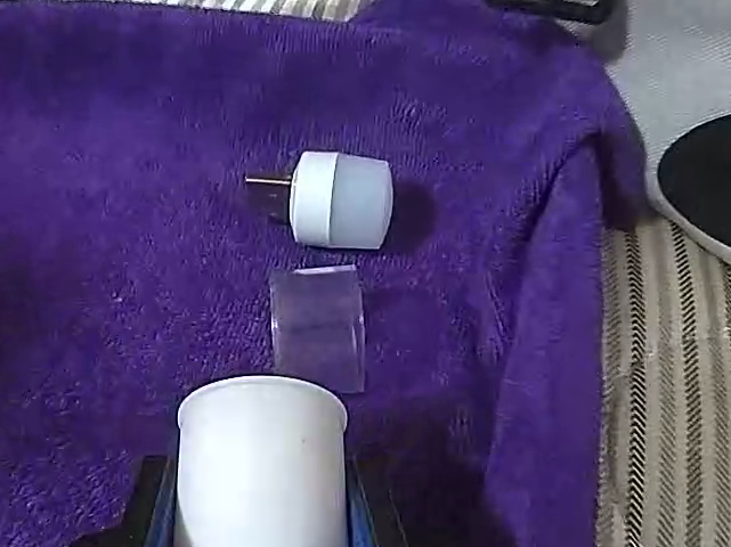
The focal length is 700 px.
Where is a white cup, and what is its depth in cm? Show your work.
Location: (261, 457)
Edges: (177, 491), (344, 491)
Apparent span = 344 − 177 = 167 px
Physical span ≈ 2.6 cm
Depth = focal length × physical span ÷ apparent span = 700 × 2.6 ÷ 167 = 10.9 cm
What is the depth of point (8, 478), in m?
0.144
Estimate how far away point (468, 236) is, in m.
0.170
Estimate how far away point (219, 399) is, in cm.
11.1
